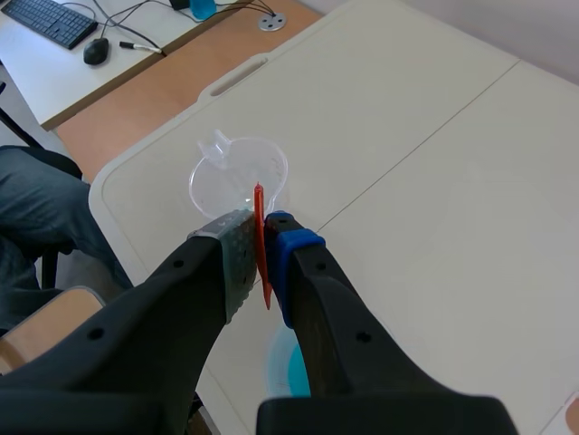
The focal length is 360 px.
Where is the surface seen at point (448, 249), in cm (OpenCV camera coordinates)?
(15.5, 3.4, 35.7)

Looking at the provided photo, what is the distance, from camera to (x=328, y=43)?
525 millimetres

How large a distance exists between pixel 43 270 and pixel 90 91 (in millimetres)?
825

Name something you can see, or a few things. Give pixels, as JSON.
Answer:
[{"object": "orange handle", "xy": [260, 205]}]

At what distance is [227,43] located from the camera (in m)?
0.918

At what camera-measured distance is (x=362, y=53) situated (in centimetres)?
50.6

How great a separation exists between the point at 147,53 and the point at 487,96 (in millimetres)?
846

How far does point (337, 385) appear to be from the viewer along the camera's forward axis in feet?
0.203

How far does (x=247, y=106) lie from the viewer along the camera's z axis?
0.488 meters

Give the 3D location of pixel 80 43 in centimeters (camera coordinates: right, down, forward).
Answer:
(-61.4, -49.1, 99.8)

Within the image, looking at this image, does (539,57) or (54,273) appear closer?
(539,57)

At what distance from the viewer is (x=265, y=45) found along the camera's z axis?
35.18 inches

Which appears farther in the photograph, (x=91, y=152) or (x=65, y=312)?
(x=91, y=152)

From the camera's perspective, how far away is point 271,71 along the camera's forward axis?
51.4 cm

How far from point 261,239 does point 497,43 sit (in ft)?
2.221

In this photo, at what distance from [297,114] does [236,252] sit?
0.385 metres

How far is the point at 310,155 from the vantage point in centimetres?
43.6

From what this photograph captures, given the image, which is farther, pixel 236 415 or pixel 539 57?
pixel 539 57
